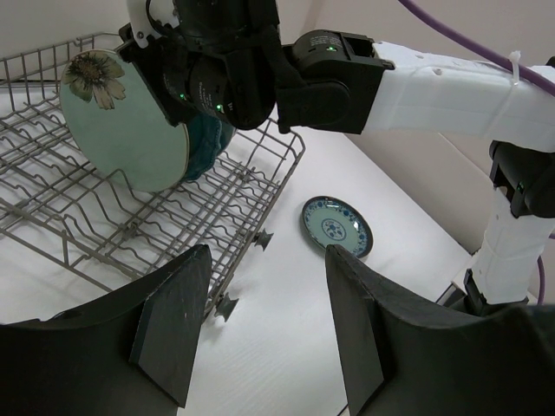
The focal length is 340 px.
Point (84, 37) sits 23.8 inches from the camera.
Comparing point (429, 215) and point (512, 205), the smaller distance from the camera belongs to point (512, 205).
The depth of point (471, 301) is 20.9 inches.
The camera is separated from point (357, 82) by 9.7 inches.
